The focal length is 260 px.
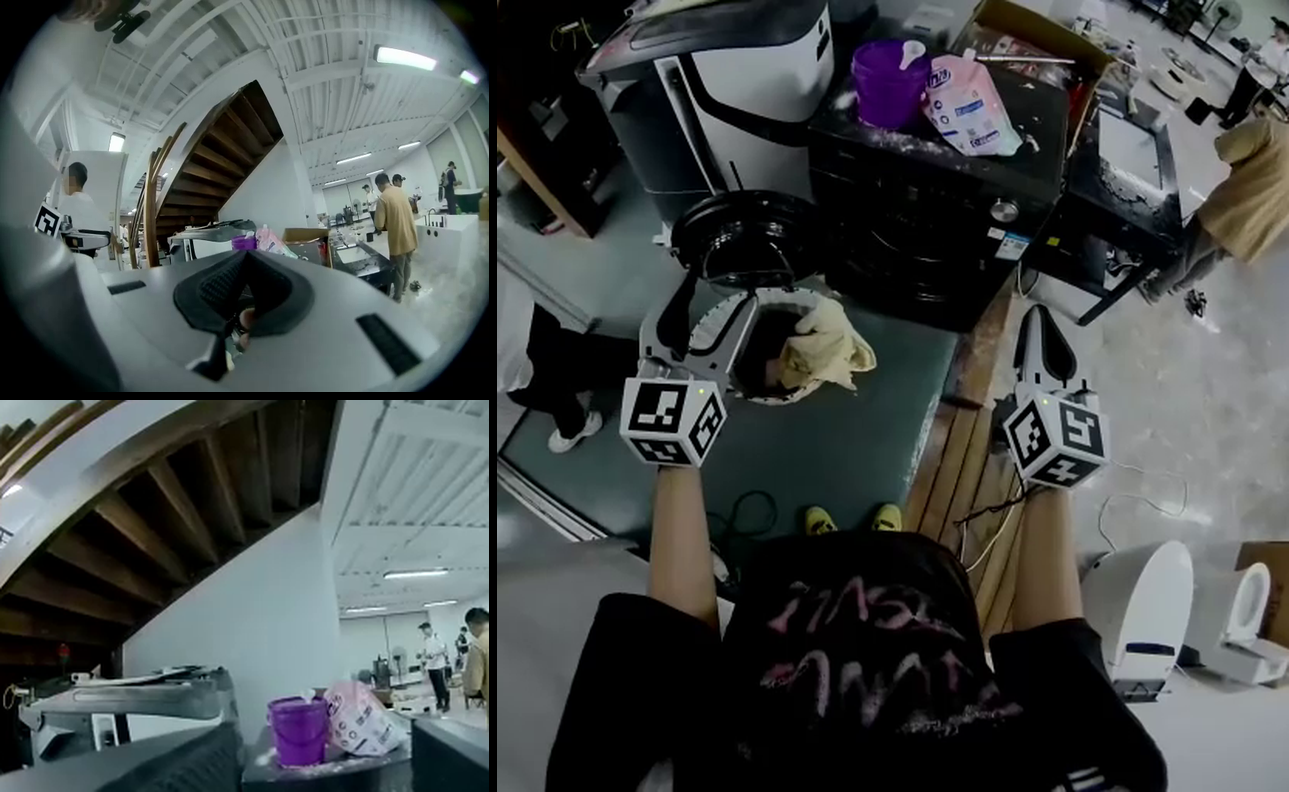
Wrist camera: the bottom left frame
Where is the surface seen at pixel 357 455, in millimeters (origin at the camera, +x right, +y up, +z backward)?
(684, 936, -1445)

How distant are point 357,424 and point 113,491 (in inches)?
50.36

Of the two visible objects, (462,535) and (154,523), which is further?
(462,535)

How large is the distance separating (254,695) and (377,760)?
150.4cm

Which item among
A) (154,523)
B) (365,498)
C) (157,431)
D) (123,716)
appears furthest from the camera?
(365,498)

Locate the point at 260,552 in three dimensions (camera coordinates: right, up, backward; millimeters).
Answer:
(123, 370, -2206)

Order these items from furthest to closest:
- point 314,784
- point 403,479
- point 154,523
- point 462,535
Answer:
point 462,535 > point 403,479 > point 154,523 > point 314,784

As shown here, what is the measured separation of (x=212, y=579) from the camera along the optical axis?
2198 millimetres

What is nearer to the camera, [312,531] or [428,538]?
[312,531]

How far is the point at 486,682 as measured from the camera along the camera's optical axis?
45.59 inches

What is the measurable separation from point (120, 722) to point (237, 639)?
138.1 centimetres

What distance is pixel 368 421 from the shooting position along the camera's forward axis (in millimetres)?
1167

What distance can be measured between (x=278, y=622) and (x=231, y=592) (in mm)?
464

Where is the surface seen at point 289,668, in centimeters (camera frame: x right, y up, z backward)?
(33.3, -57.6, -198.5)

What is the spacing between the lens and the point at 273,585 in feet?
7.034

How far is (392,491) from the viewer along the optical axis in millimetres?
2115

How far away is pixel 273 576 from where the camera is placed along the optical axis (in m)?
2.159

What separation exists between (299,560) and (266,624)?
609 millimetres

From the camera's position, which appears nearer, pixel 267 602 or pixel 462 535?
pixel 267 602

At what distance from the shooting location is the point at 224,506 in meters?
1.632

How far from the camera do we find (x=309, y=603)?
6.850 ft

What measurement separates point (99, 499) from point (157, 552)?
629mm

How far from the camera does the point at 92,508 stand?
1038 millimetres
